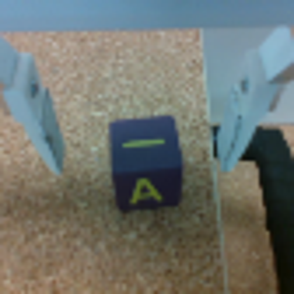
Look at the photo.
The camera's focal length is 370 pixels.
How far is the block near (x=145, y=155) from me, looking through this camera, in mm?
176 millimetres

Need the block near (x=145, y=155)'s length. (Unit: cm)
4.6 centimetres

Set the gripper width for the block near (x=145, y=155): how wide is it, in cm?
3.1 centimetres

